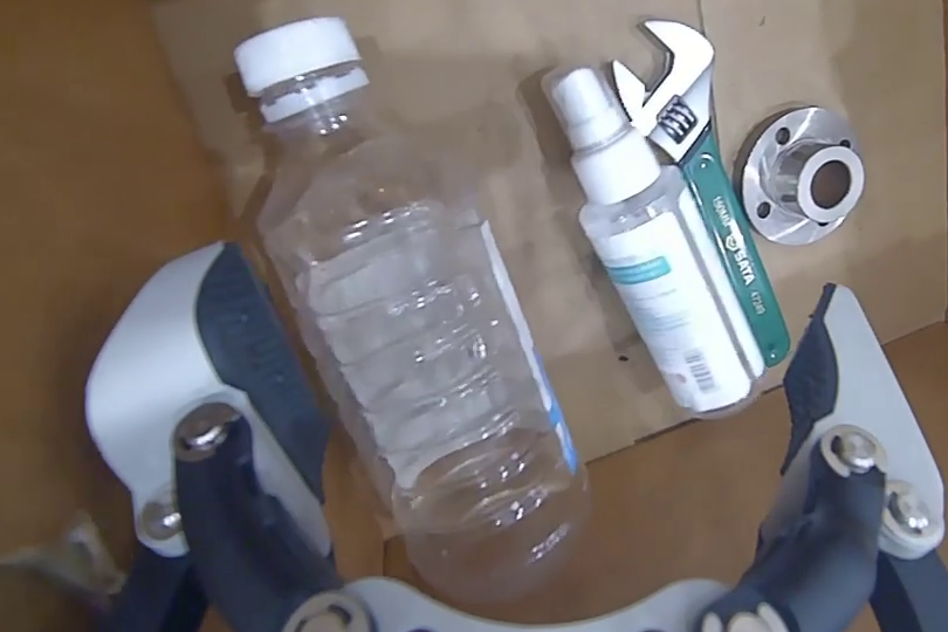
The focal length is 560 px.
Query: Rotating the picture 90 degrees counterclockwise, which would sit farther left, the green-handled adjustable wrench @ (673, 114) or the bottle @ (641, 220)?
Result: The green-handled adjustable wrench.
Query: Pushing the bottle @ (641, 220) from its left side in the image, would it travel toward the middle or the edge of the photo?
Result: The edge.
Query: Which has less clearance from the photo's bottom edge, the green-handled adjustable wrench @ (673, 114) or the bottle @ (641, 220)?
Result: The bottle.
